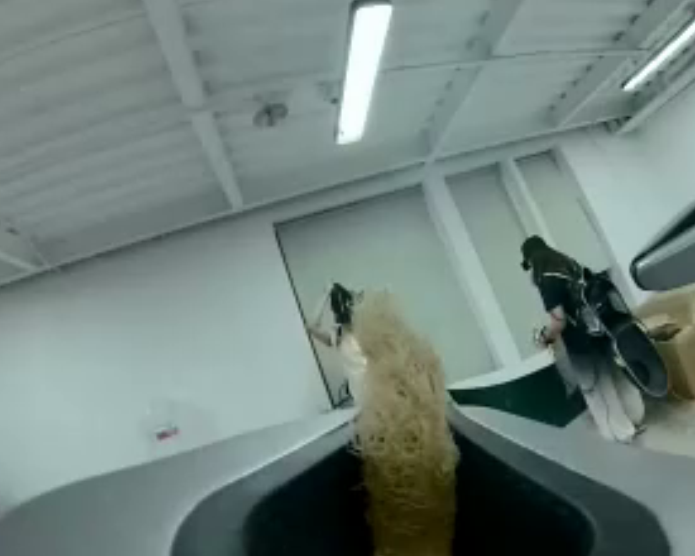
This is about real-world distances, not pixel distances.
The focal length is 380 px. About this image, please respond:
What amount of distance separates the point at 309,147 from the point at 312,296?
4.431 ft

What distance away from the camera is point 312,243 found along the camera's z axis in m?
3.671

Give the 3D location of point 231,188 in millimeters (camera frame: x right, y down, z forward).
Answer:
(-936, -694, 2951)

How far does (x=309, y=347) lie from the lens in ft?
11.128

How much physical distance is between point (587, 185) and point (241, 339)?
13.510 ft

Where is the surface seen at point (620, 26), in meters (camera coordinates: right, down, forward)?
(2.360, -2.158, 2.346)

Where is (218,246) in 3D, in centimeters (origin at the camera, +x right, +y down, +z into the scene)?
(-118.5, -27.1, 346.3)

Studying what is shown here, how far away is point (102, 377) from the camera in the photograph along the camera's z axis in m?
3.096

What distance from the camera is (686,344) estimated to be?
6.572 ft

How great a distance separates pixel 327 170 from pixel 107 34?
7.364ft

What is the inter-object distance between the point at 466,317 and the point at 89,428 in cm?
358.0

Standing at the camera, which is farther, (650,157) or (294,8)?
(650,157)

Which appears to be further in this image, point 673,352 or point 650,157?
point 650,157

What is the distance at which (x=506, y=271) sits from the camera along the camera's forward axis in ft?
12.347

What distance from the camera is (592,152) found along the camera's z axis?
157.82 inches

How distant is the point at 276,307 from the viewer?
11.240 ft

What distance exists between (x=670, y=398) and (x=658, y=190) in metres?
3.357

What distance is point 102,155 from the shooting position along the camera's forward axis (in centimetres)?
228.2

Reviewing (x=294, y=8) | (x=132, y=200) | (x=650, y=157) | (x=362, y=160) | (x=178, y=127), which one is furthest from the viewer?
(x=650, y=157)

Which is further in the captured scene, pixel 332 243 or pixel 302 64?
pixel 332 243

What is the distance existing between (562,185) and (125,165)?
4.458m

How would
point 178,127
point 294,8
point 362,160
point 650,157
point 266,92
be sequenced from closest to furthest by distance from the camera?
point 294,8 → point 266,92 → point 178,127 → point 362,160 → point 650,157

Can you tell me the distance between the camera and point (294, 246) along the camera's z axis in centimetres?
364.5
